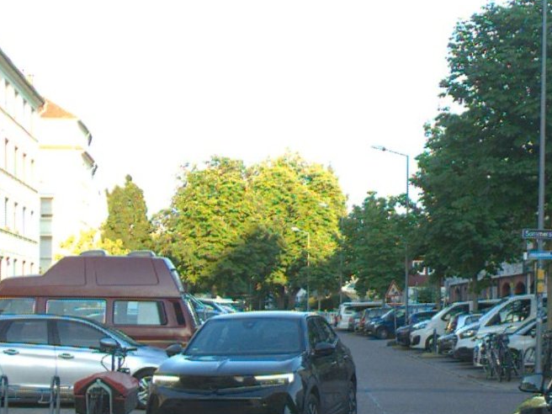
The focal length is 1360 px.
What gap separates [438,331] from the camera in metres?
52.9

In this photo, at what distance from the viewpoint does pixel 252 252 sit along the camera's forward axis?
7987 cm

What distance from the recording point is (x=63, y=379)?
21.9 meters

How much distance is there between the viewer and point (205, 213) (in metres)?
79.8

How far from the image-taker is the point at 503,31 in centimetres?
3330

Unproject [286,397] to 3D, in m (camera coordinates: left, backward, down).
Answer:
(-0.11, -14.18, 1.91)

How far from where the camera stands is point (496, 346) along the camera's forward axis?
30678 millimetres

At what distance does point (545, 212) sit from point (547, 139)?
2.61 metres

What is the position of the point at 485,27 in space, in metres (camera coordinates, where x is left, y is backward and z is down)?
(-5.18, -33.66, -4.21)

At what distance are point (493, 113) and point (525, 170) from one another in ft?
8.56

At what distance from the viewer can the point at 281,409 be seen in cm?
1407

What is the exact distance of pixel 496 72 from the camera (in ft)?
106

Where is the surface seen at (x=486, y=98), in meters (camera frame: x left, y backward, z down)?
(-4.99, -32.15, -2.44)

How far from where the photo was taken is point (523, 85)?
32.3 m
